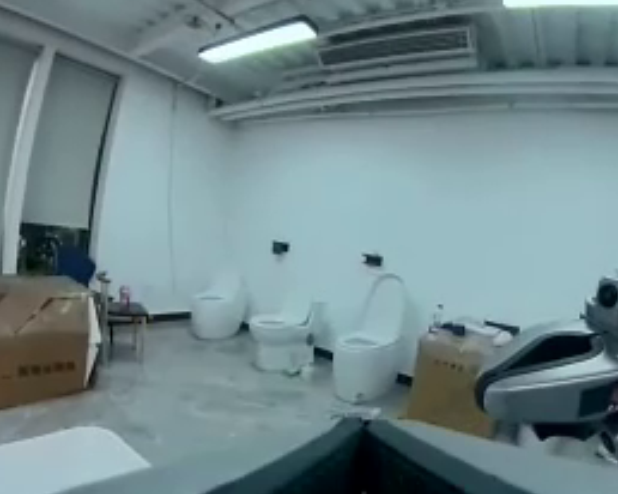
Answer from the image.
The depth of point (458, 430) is 2090 mm.
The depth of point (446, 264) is 3154 mm.
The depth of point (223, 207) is 4919 mm.
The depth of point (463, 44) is 2351 mm.
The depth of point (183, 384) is 2701 mm.
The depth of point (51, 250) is 3505 mm.
